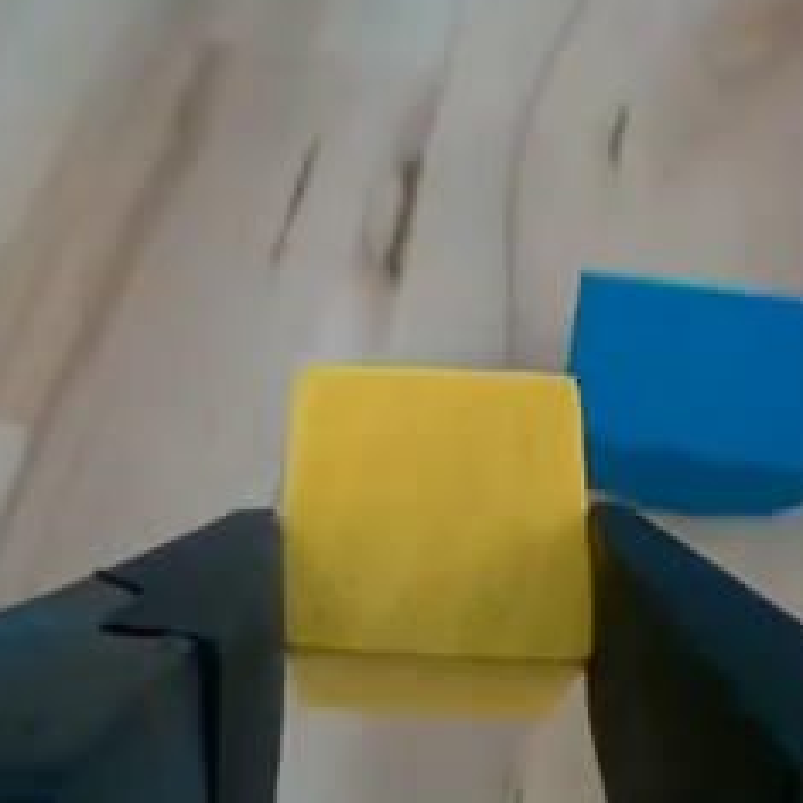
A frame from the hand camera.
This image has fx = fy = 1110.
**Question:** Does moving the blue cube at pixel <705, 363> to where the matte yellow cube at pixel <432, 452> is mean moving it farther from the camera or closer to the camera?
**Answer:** closer

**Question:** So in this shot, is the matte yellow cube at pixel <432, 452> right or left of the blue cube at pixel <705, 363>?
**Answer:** left

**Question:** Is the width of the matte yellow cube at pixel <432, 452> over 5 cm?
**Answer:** No

